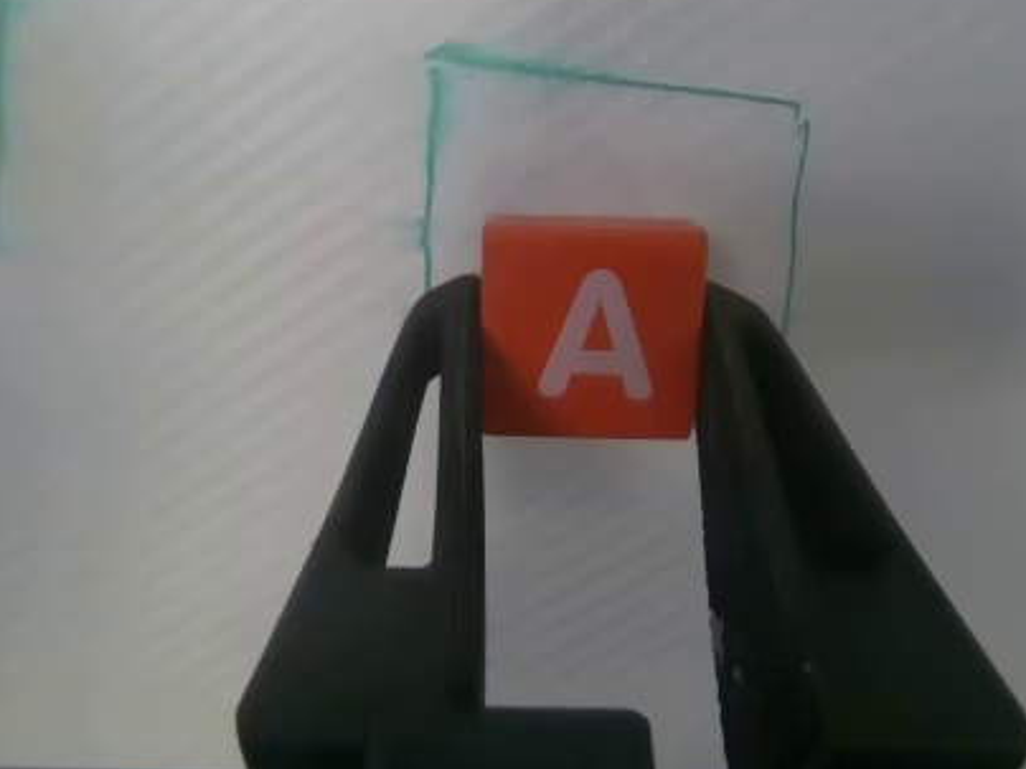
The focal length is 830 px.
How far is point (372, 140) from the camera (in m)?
0.125
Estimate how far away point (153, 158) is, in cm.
12.7
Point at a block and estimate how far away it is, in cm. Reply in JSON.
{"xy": [590, 277], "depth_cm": 11.0}
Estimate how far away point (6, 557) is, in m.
0.148
